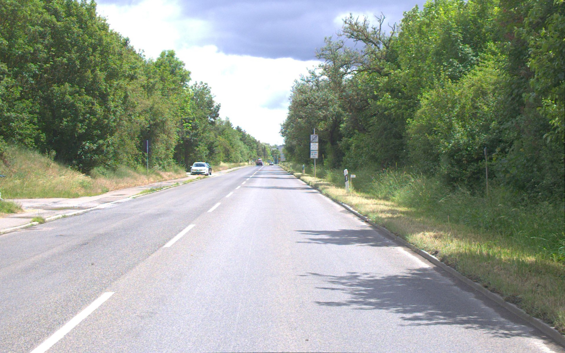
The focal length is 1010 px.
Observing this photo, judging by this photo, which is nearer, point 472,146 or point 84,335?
point 84,335

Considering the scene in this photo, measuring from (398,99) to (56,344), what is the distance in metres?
41.9

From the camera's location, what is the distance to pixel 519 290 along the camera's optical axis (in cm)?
1058

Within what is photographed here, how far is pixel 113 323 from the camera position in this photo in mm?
9413

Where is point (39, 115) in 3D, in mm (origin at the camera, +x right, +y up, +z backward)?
(-12171, 2872, -50967)

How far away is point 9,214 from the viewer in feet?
96.8

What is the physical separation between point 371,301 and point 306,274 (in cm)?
252

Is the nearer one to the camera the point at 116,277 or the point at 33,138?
the point at 116,277

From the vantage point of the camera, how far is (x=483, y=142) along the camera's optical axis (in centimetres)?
3103

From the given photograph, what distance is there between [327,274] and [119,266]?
3.20 metres

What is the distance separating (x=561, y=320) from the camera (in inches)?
349

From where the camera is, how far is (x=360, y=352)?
815 cm

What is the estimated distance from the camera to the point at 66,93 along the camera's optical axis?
51.7 metres

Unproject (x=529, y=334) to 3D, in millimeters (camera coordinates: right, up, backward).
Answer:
(2238, -1448, -9068)

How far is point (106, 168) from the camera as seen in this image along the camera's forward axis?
58.8m

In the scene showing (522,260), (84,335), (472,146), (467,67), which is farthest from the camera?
(467,67)

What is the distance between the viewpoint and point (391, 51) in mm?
53714

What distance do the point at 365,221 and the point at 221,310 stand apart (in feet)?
51.3

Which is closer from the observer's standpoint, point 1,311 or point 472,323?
point 472,323

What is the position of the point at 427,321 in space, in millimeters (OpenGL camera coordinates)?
(1409, -1422, -9687)

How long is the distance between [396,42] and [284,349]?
47.7 meters

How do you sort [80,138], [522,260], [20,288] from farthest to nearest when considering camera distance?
1. [80,138]
2. [522,260]
3. [20,288]

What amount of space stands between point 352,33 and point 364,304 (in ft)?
153
